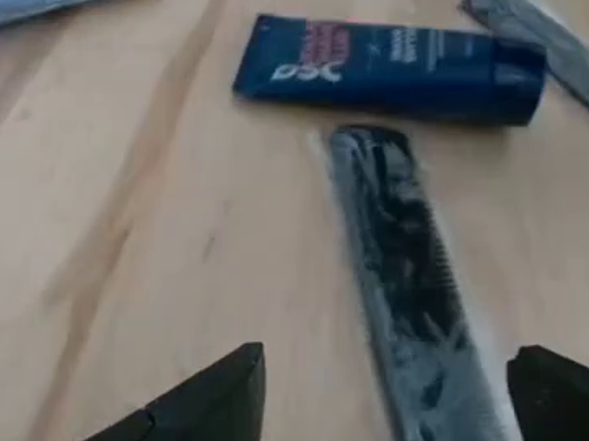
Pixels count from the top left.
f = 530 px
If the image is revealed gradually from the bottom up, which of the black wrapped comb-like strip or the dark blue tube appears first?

the black wrapped comb-like strip

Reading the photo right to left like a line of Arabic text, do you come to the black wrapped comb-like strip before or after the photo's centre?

before

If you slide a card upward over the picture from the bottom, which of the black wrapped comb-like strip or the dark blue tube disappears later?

the dark blue tube

